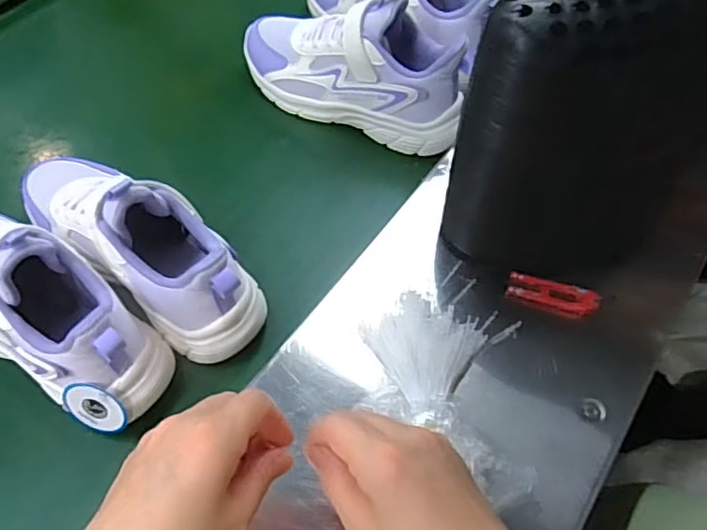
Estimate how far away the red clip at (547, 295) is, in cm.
47.5
